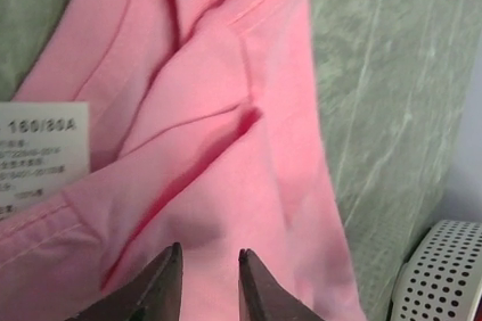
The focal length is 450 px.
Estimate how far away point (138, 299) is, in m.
0.096
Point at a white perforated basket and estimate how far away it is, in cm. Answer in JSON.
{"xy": [446, 276], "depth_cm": 48.6}
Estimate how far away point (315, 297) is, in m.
0.297
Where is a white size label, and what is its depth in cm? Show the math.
Position in the image: (32, 156)
Edge pixels: (29, 103), (33, 205)
Apparent span = sqrt((33 - 29)^2 + (205 - 103)^2) = 102 px
True span: about 2.7 cm
Distance = focal length * true span / apparent span = 450 * 2.7 / 102 = 11.9 cm
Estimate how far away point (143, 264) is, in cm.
14.9
